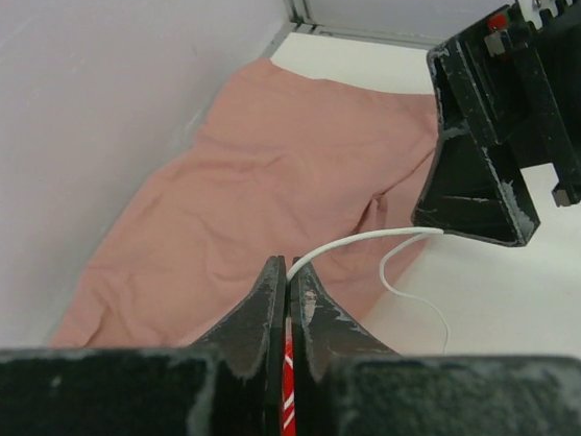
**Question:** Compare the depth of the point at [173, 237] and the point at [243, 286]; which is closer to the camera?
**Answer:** the point at [243, 286]

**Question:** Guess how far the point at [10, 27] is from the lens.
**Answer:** about 15.7 in

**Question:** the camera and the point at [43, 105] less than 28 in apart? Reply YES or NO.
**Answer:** YES

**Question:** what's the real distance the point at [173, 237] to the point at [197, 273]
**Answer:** about 2.3 in

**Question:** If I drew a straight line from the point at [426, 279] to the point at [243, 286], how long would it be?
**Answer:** about 6.8 in

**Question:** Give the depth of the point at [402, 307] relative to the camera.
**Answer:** about 16.4 in

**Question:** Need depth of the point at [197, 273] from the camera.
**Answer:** about 18.5 in

